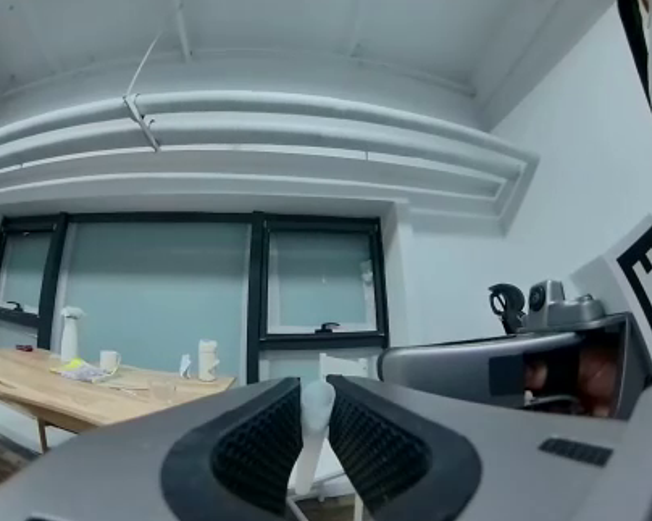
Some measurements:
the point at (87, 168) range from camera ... 1.16 meters
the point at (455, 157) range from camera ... 1.40 meters
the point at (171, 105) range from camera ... 0.89 meters
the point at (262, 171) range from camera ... 1.45 meters
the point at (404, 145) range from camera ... 1.31 meters
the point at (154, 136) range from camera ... 1.04 meters
